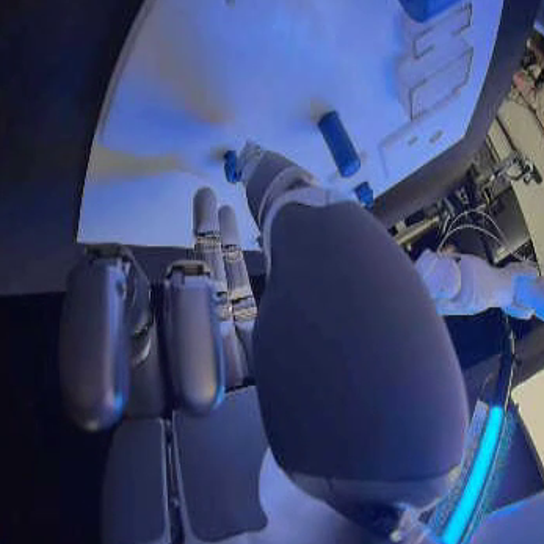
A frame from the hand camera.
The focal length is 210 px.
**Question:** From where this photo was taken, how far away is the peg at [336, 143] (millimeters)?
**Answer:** 127 millimeters

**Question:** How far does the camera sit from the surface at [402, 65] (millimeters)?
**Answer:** 108 millimeters

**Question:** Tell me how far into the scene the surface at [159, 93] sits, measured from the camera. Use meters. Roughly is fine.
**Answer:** 0.08 meters

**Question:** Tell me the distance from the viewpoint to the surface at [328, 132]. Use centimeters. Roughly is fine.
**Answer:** 13 centimeters

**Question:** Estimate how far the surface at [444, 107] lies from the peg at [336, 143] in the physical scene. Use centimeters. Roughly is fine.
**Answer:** 17 centimeters

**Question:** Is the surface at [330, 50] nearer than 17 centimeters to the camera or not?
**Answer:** yep

